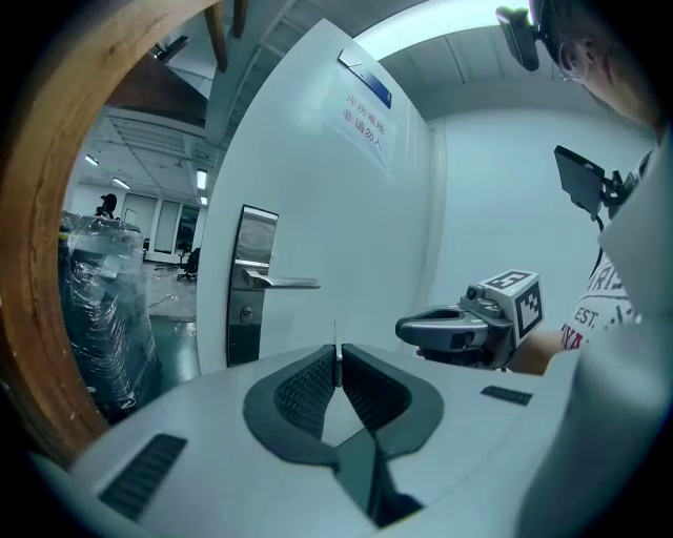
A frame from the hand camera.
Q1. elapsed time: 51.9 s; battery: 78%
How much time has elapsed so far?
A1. 51.9 s

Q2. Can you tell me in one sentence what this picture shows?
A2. A fisheye view from a gripper faces a pale door with a metal handle and a paper notice, while a person on the right holds another gripper-like device with black-and-white markers on it.

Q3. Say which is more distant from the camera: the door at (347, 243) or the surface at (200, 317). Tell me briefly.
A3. It's the door at (347, 243).

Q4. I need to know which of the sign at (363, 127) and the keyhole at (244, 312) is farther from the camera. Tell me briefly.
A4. The sign.

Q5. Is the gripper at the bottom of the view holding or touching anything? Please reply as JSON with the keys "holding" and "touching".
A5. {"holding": null, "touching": null}

